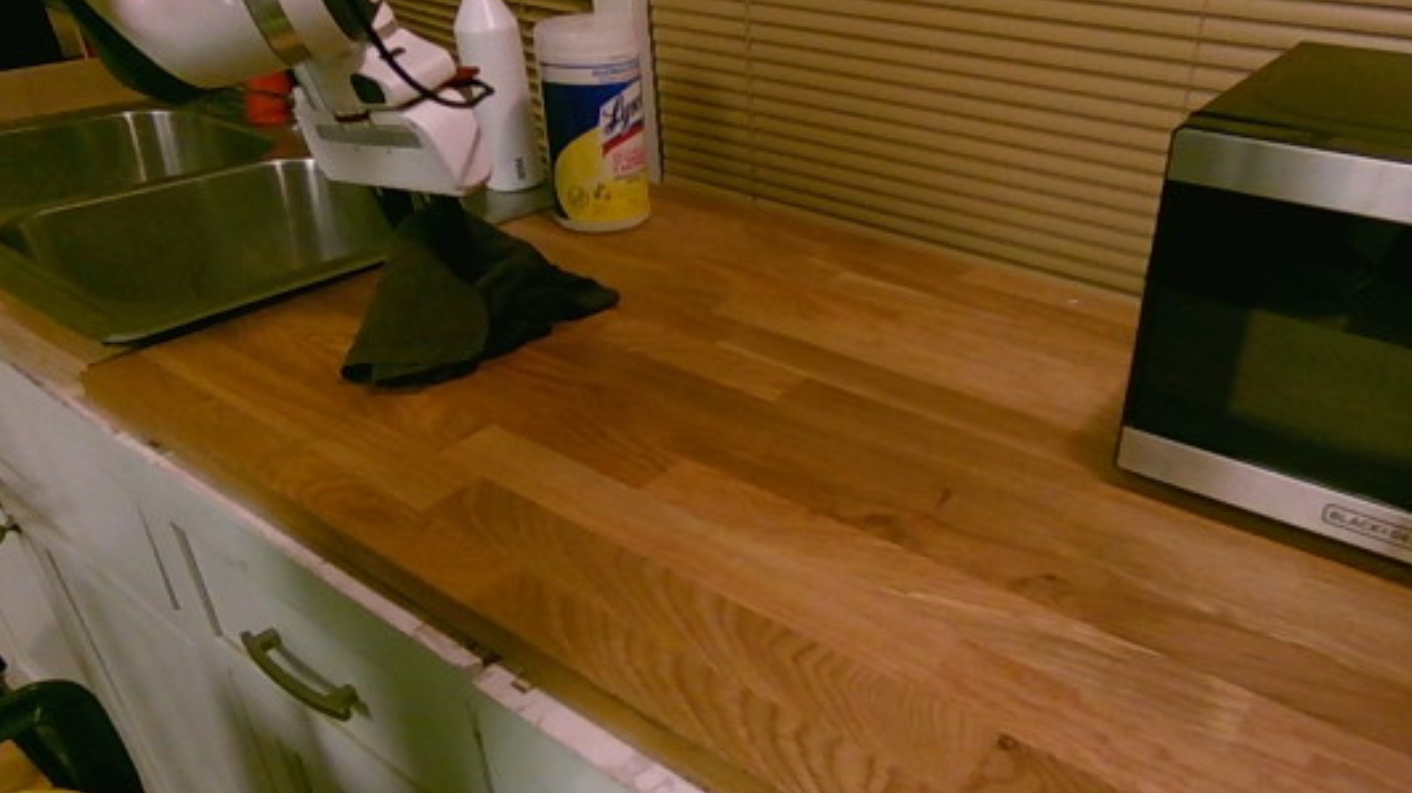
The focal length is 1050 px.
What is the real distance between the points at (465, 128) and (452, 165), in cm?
3.1
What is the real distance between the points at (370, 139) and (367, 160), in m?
0.023
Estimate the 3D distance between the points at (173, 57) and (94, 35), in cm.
4.3
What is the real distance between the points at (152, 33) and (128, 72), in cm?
3.3
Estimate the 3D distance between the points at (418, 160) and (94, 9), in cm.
23.0
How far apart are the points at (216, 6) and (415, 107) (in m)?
0.147
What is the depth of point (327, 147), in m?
0.888
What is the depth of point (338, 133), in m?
0.871
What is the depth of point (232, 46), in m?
0.683
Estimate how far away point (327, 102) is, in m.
0.801
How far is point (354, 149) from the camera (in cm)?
86.7
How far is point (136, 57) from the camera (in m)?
0.670
